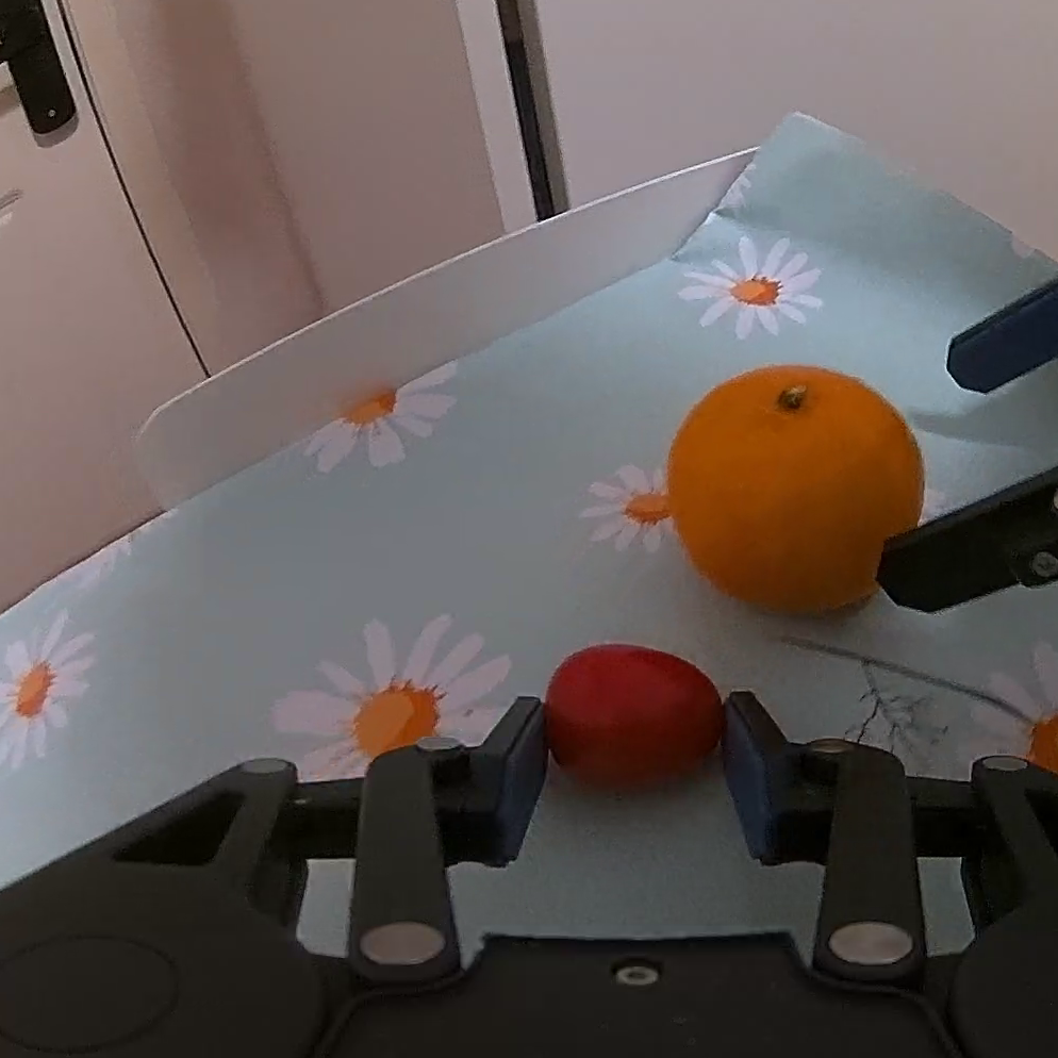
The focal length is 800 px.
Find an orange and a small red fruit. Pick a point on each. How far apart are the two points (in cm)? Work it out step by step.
Orange: pixel (795, 469), depth ≈ 15.7 cm
Small red fruit: pixel (630, 714), depth ≈ 14.0 cm
Gap in the image plane ≈ 5.6 cm
Depth gap = 15.7 − 14.0 = 1.7 cm
Total distance = √(gap in the image plane² + depth gap²) = √(5.6² + 1.7²) = 5.9 cm
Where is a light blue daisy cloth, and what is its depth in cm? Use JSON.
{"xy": [406, 571], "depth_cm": 20.9}
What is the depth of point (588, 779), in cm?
14.5
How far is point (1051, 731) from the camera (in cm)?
15.3
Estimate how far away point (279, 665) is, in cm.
19.1
